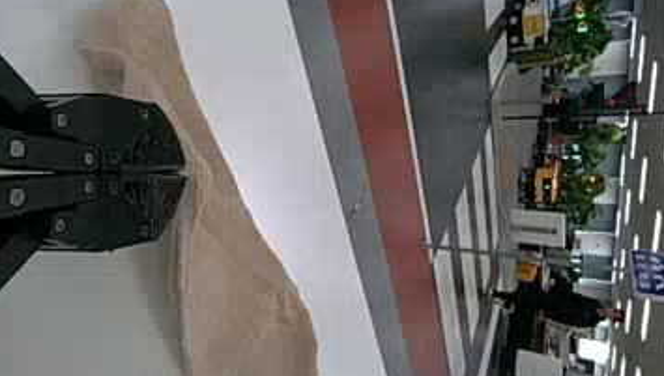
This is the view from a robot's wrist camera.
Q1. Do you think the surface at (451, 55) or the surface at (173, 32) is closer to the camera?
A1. The surface at (173, 32)

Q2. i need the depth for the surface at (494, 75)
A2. Approx. 6.81 meters

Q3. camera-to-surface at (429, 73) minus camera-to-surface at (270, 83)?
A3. Approx. 3.18 meters

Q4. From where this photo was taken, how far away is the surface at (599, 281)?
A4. Approx. 10.76 meters

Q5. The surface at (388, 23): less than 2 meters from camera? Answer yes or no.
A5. No

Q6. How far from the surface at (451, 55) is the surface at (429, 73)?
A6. Approx. 0.88 meters

